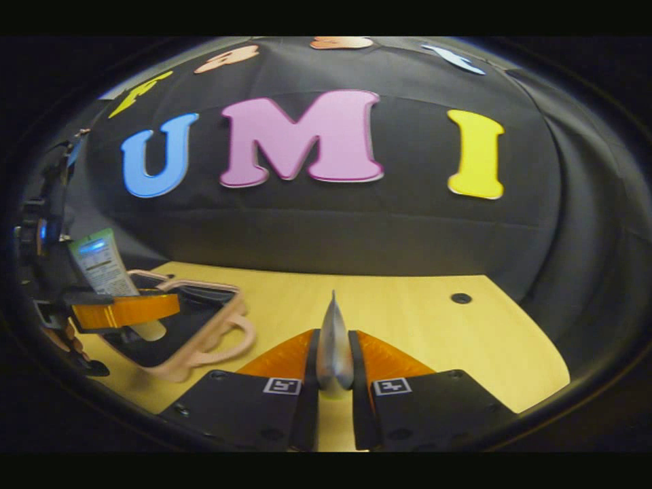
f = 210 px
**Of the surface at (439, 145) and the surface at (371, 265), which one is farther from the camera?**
the surface at (371, 265)

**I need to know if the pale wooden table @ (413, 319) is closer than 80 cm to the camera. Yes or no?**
yes

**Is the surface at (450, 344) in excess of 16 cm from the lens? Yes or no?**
yes

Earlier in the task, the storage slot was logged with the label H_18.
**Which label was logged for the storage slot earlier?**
The storage slot was logged with the label H_18.

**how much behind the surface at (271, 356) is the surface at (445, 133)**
24.6 cm

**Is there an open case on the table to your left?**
Yes, there is.

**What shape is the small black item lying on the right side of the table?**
Round, like a disc.

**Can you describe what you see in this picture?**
A fisheye view shows a gripper with orange fingers holding a pointed, shiny object over a pale wooden table, with an open pink-edged case on the left and colourful letters on a black cloth behind.

